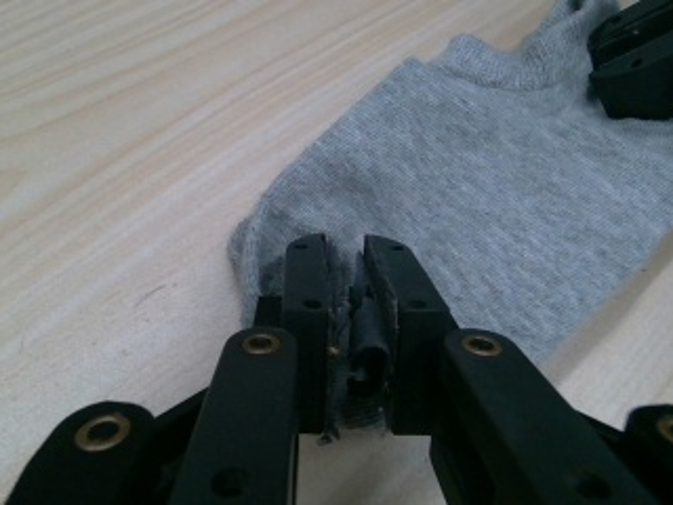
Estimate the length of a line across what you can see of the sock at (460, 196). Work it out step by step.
Actual size ≈ 8.5 cm
Edges: (368, 95), (578, 325)
Size in the image = √((578 − 368)² + (325 − 95)²) = 311 px
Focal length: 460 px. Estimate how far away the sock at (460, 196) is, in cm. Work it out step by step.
Depth = focal length × actual size / size in the image = 460 × 8.5 / 311 = 12.6 cm
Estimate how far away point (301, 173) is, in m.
0.123
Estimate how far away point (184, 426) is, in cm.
6.6
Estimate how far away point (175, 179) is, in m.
0.138
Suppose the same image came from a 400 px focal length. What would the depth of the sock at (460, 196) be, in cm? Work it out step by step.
Depth = focal length × actual size / size in the image = 400 × 8.5 / 311 = 10.9 cm
